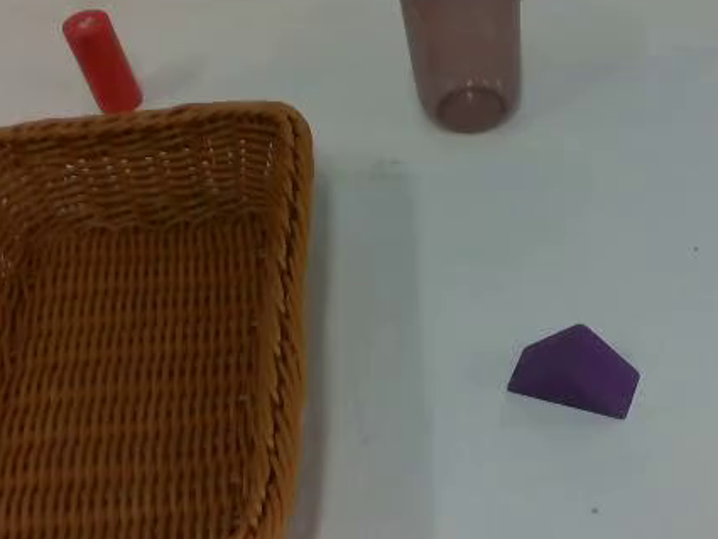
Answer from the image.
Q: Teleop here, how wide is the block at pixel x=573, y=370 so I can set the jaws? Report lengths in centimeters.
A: It's about 3.9 centimeters across.
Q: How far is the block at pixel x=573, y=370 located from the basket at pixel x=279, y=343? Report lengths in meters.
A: Somewhere around 0.131 meters.
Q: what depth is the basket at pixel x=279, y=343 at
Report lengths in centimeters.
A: That's 44.8 centimeters.
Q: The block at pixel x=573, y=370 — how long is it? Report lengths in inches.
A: About 2.2 inches, I think.
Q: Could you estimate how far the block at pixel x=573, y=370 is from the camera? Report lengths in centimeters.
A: Looks like 46.1 centimeters.
